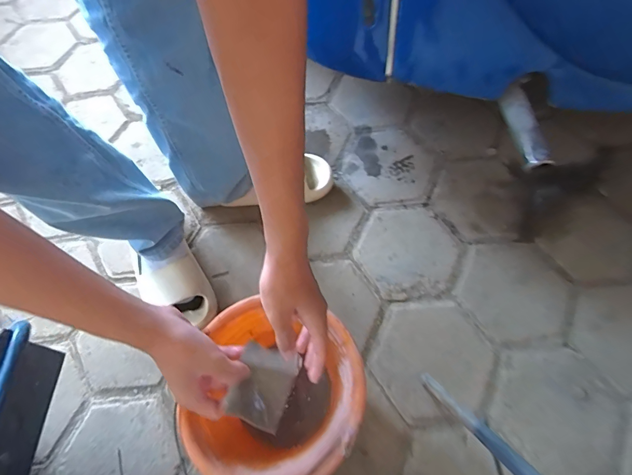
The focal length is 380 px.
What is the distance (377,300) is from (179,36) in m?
0.51

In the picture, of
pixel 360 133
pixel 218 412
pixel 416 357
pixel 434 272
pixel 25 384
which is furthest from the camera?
pixel 360 133

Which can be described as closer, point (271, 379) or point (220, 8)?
point (220, 8)

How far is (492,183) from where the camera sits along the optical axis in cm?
79.2

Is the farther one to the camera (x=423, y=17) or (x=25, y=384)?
(x=423, y=17)

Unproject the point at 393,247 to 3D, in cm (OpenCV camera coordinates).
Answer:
(15.1, 1.9, 73.3)

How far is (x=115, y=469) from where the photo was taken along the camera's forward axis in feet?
1.93

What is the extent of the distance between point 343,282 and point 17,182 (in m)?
0.50

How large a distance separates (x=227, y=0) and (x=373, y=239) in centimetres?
55.6

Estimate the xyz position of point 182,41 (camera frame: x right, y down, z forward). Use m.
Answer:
(-0.159, -0.234, 0.448)

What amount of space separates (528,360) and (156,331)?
582 millimetres

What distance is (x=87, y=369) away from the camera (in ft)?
2.17

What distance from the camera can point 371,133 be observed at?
0.87m

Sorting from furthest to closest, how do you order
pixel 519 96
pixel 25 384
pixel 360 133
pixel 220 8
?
pixel 360 133
pixel 519 96
pixel 25 384
pixel 220 8

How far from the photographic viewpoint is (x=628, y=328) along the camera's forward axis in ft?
2.07

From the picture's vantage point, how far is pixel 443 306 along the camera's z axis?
0.68m

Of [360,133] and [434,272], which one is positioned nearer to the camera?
[434,272]

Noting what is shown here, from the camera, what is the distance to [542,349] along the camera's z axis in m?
0.64

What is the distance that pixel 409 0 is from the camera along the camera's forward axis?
596 mm

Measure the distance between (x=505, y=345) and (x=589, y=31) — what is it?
47.5cm

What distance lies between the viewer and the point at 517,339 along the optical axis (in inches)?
25.21

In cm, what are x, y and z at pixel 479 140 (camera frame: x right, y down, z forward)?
(35.4, -21.1, 81.6)

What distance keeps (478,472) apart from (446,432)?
0.211 ft
